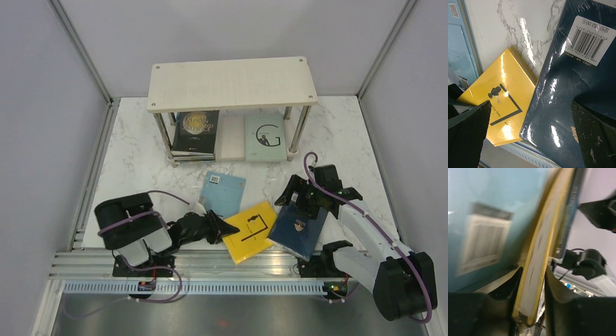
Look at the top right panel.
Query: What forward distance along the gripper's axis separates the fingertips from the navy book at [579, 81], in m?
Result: 0.008 m in the pointing direction.
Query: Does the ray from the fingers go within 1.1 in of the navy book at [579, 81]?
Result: no
